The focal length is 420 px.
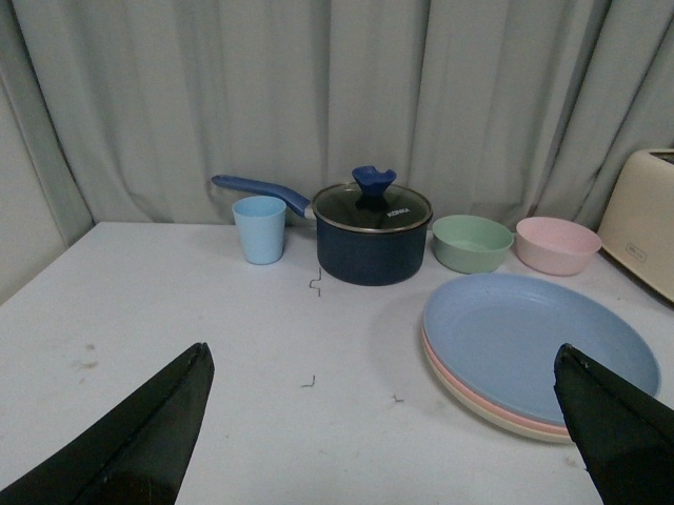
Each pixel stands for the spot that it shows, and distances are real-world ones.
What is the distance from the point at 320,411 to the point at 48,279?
1.475 ft

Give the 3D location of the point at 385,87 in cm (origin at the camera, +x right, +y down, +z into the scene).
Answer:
(6.7, -23.5, 57.7)

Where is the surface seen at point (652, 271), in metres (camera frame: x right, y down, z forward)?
(0.431, 0.018, 0.570)

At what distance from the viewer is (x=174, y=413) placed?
0.08 meters

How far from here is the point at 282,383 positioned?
42.8 cm

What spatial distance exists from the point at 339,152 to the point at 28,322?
0.47 meters

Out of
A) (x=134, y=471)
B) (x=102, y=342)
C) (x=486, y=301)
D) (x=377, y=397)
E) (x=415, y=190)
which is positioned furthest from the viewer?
(x=415, y=190)

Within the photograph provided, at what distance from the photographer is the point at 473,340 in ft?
1.56

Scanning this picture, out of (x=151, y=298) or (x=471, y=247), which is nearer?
(x=151, y=298)

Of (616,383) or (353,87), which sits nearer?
(616,383)

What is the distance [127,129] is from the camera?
24.57 inches

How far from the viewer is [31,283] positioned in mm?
579

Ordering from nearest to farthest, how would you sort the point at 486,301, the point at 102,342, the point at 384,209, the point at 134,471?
the point at 134,471, the point at 102,342, the point at 486,301, the point at 384,209

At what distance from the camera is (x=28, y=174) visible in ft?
1.92

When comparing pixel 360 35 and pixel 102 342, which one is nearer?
pixel 102 342

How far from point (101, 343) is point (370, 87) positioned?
0.47m

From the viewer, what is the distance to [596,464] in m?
0.09

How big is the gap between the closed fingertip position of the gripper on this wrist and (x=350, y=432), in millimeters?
309

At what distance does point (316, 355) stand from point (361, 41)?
39.9cm

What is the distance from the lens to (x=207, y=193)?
2.234 ft

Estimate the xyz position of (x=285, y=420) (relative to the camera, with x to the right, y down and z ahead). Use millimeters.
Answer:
(-48, 150, 389)

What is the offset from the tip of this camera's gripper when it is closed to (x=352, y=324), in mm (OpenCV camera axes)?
(9, 58, 408)

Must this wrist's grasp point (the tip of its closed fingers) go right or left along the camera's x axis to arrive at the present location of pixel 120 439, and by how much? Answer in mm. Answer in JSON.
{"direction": "left", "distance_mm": 44}

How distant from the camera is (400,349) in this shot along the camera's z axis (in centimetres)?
47.2

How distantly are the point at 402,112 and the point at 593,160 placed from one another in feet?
1.01

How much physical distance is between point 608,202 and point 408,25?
42.6 cm

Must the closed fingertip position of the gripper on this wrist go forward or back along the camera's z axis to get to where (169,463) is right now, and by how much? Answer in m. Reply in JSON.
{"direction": "back", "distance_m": 0.021}
